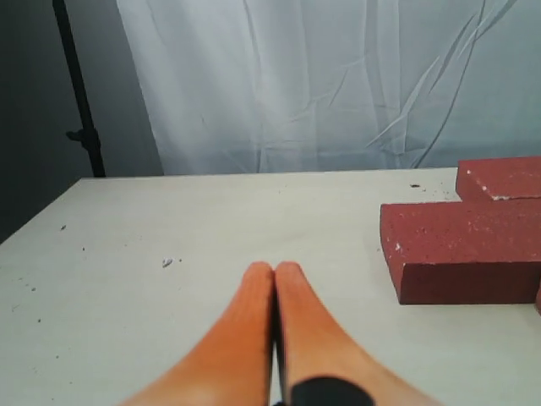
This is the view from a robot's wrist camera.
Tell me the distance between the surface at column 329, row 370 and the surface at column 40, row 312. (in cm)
46.4 centimeters.
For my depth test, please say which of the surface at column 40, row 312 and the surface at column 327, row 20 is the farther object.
The surface at column 327, row 20.
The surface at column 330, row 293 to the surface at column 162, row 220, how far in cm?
28.3 centimeters.
